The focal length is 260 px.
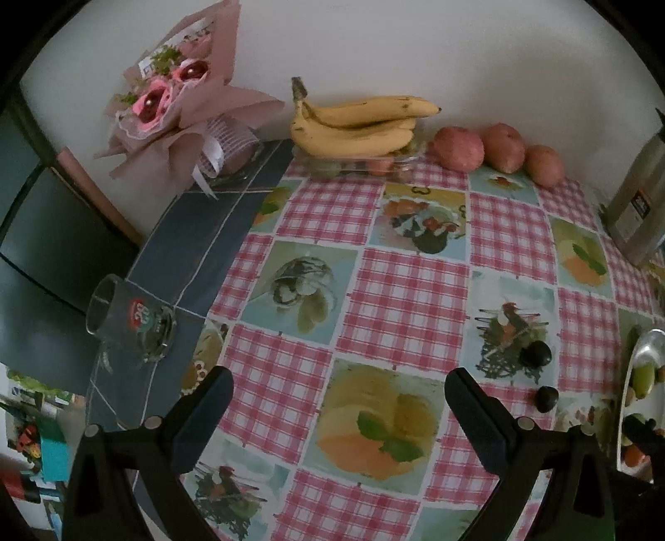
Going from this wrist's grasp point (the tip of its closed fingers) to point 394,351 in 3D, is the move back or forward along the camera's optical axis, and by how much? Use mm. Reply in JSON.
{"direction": "forward", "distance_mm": 106}

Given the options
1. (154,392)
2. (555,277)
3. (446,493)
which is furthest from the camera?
(154,392)

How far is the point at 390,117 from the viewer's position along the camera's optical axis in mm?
292

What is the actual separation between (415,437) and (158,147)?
0.471 metres

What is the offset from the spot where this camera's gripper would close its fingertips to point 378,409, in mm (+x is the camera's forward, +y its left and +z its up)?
(85, -38, -73)

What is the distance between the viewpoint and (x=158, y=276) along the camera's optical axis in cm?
34.9

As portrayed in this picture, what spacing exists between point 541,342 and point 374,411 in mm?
181

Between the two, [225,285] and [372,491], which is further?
[225,285]

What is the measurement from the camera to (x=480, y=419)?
7.2cm

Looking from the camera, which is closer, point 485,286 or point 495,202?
point 485,286

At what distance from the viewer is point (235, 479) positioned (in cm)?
20.1

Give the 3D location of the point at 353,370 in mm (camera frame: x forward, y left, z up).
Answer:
(236, -16, -74)

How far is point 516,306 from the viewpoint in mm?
226

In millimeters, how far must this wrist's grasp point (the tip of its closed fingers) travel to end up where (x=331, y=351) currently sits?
120

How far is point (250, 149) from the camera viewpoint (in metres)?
0.413

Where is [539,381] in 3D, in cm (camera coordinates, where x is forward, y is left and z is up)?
(18.7, -20.6, -9.0)

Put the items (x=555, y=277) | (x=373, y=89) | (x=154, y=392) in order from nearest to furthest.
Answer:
1. (x=555, y=277)
2. (x=154, y=392)
3. (x=373, y=89)

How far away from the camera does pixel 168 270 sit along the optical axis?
350 millimetres

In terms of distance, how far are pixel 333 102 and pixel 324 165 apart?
0.149m

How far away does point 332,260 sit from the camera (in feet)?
0.966

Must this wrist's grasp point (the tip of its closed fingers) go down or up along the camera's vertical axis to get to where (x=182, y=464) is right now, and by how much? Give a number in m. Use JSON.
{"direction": "down", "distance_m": 0.020}

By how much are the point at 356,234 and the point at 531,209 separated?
257mm

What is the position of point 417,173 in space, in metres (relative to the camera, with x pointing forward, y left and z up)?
(0.336, -0.119, 0.176)

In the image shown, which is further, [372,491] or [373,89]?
[373,89]

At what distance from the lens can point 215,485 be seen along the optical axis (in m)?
0.197

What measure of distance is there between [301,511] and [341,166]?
42.0 centimetres

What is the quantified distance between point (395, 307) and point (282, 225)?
187mm
